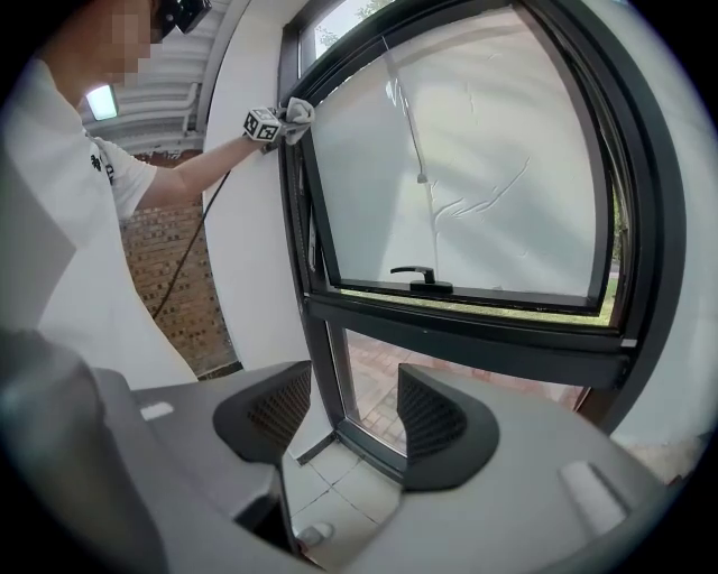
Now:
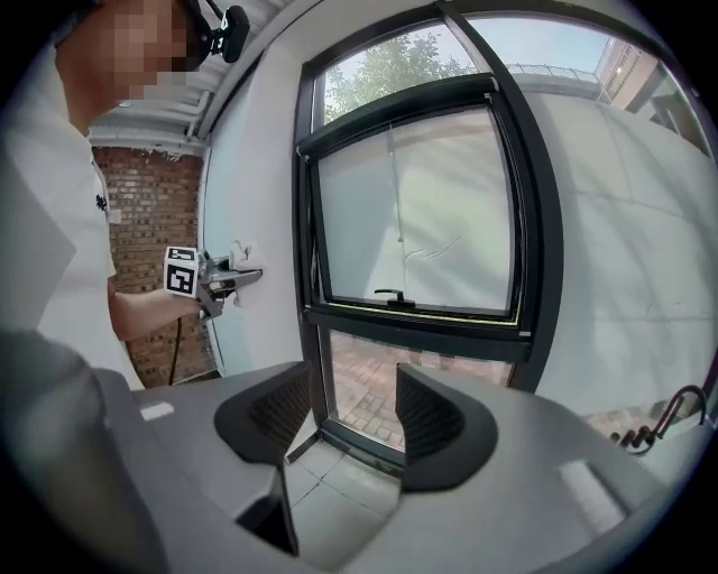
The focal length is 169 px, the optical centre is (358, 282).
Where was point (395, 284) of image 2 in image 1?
[421, 258]
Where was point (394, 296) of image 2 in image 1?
[419, 277]
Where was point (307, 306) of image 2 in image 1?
[307, 295]
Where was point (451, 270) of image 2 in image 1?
[508, 231]
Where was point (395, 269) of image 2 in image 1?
[420, 235]
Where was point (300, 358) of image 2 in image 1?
[305, 356]
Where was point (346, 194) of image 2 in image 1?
[343, 143]
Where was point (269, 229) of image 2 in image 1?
[252, 202]
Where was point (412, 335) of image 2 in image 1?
[445, 340]
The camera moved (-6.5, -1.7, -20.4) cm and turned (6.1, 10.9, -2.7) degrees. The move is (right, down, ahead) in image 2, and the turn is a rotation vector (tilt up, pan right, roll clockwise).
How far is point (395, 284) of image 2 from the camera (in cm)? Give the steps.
In image 1: (421, 258)
Lens distortion: small
Corrected for the turn = (421, 258) rotated by (-6.1, -10.9, 2.7) degrees = (387, 279)
Disparity in x = 387 - 395 = -8 px, too small to triangulate
Depth ≈ 66.1 cm
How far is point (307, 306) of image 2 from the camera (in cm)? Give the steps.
In image 1: (307, 295)
Lens distortion: small
Corrected for the turn = (307, 295) rotated by (-6.1, -10.9, 2.7) degrees = (267, 312)
Disparity in x = 267 - 307 = -40 px
Pixels from centre = 267 - 358 = -91 px
Depth = (focal length × move right - pixels from centre × move ahead) / disparity = (169 × (-6.5) - (-91) × (-20.4)) / (-40) = (-1098.5 - 1856.4) / (-40) = -2954.9 / (-40) = 73.9 cm
